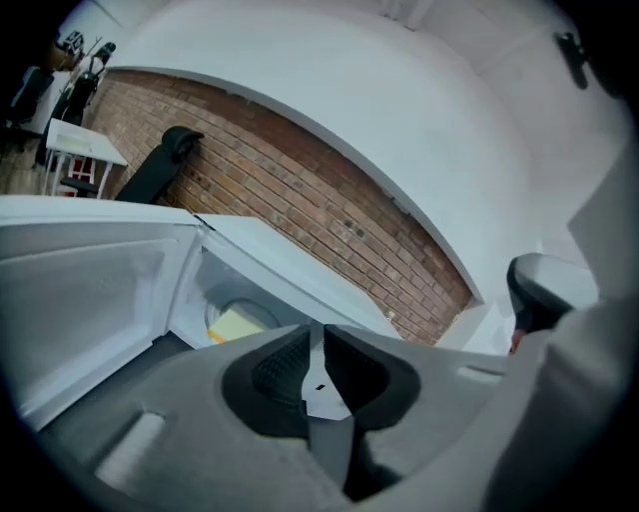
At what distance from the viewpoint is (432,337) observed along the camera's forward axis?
902 mm

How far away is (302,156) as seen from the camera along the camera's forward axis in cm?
61.4

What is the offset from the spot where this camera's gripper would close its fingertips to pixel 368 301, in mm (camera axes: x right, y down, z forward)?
(138, 88, 311)

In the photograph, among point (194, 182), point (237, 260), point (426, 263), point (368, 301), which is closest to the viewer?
point (237, 260)

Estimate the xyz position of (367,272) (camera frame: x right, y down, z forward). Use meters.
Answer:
(0.247, 0.096, 0.743)

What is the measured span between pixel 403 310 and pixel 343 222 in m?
0.643

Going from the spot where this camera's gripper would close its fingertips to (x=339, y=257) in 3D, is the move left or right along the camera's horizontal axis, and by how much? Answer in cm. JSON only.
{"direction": "right", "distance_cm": 9.1}

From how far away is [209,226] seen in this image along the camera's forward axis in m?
0.178

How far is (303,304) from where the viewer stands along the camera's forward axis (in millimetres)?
209

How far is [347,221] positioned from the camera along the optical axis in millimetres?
687

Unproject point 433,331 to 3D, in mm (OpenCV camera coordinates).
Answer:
(850, 580, 890)

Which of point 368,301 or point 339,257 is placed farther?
point 339,257

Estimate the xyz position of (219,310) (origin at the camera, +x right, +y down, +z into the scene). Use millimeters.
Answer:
(-237, 135, 307)

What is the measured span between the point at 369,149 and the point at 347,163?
14.5 centimetres

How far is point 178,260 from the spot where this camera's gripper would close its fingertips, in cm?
20.5

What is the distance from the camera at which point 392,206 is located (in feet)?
2.263

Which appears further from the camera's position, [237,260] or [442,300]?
[442,300]

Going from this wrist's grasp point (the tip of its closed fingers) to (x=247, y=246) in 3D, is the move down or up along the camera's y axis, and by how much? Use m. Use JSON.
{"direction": "up", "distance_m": 0.064}

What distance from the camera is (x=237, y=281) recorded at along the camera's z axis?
438mm

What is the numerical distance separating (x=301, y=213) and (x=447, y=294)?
1.087 metres

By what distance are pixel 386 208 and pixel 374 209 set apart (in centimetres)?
6.6

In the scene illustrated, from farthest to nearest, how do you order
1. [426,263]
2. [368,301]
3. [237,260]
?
[426,263] > [368,301] > [237,260]

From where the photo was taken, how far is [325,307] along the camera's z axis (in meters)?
0.214

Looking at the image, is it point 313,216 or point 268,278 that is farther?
point 313,216

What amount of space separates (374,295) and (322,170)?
0.680 metres

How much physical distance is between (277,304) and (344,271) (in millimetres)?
381

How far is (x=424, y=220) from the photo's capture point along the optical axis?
24.09 inches
